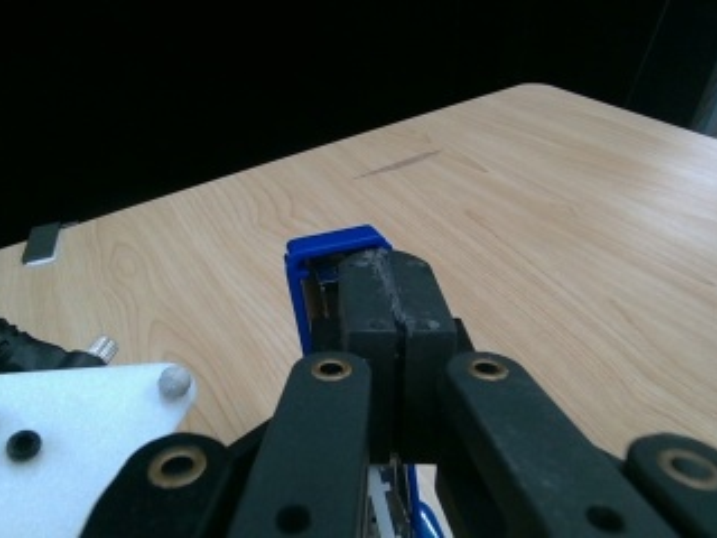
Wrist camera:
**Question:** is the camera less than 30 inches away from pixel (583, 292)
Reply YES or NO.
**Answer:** YES.

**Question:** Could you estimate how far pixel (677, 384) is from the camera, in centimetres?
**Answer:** 23.4 centimetres.

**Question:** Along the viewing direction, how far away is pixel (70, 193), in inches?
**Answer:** 26.2 inches.

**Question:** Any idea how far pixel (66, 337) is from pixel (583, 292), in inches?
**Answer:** 11.8 inches.

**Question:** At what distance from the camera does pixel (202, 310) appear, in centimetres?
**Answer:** 28.7 centimetres.

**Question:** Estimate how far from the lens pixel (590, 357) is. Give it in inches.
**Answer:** 9.8 inches.

